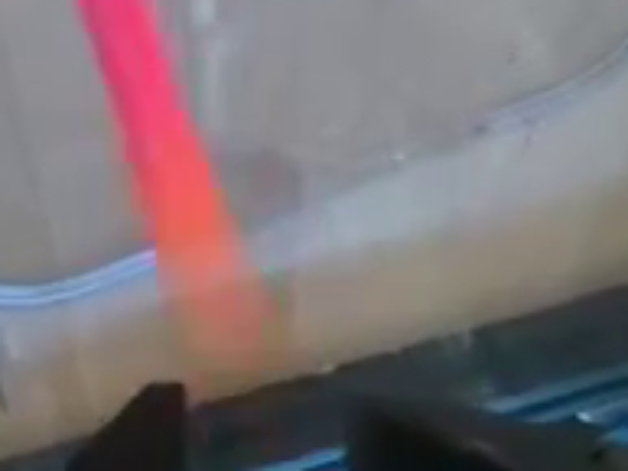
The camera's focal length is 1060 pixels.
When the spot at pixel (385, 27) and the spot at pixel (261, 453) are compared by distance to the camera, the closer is the spot at pixel (385, 27).
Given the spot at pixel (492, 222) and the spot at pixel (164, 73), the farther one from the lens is the spot at pixel (492, 222).
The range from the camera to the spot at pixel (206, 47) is 0.165m.
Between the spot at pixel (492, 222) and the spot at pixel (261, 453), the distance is 0.083m.
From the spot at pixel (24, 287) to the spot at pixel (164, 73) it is 0.052m.
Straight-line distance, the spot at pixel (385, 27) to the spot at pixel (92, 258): 0.066m.
